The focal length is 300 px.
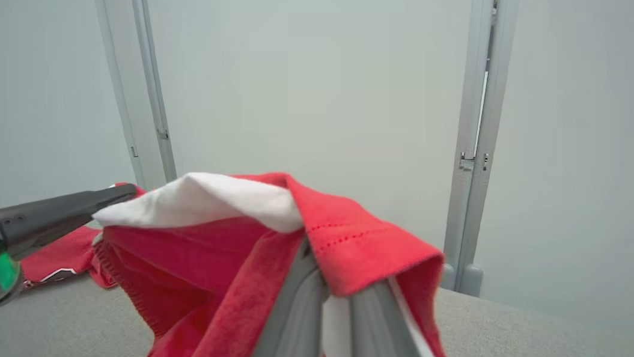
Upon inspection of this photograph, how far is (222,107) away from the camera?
853mm

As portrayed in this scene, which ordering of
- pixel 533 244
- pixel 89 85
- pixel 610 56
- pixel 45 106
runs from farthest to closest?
pixel 89 85 → pixel 45 106 → pixel 533 244 → pixel 610 56

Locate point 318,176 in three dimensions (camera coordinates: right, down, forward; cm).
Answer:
(0.5, -0.3, 74.4)

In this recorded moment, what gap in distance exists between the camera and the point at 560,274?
1.745 feet

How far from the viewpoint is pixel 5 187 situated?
0.71 meters

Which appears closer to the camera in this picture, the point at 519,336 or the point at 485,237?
the point at 519,336

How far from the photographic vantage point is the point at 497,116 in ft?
1.75

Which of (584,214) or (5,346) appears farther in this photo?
(584,214)

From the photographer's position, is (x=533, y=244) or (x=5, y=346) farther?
(x=533, y=244)

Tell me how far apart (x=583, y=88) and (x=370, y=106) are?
14.39 inches

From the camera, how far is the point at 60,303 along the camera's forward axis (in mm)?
402

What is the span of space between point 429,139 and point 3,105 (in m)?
0.97

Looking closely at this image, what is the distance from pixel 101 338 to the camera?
33.6cm

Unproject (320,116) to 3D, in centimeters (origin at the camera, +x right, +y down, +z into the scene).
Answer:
(1.1, -14.6, 70.4)

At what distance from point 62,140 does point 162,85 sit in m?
0.32

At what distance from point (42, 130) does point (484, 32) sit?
104.3 centimetres

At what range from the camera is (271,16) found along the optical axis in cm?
71.2

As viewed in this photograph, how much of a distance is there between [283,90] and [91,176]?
633 mm

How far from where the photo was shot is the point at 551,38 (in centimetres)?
47.3

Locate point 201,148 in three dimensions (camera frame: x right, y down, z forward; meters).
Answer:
(-0.359, -0.094, 0.939)

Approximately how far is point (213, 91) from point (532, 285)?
2.967 feet

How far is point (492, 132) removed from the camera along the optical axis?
0.54 meters

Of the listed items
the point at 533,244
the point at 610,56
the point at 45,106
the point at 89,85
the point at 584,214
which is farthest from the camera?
the point at 89,85
